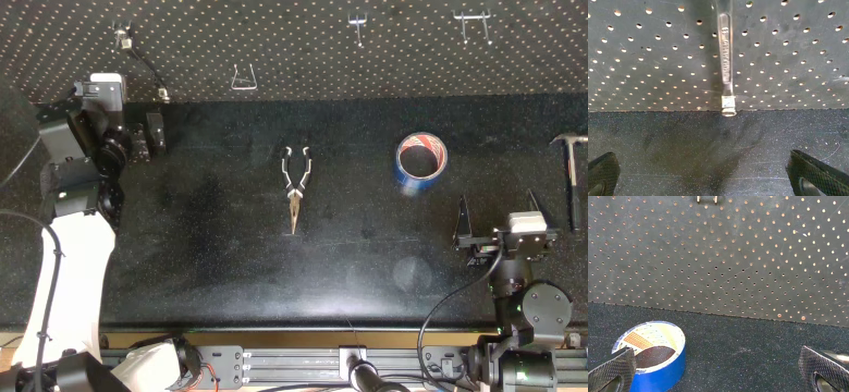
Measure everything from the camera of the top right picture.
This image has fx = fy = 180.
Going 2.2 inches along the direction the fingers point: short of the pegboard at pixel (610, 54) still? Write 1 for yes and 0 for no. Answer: 1
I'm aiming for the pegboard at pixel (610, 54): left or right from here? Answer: left
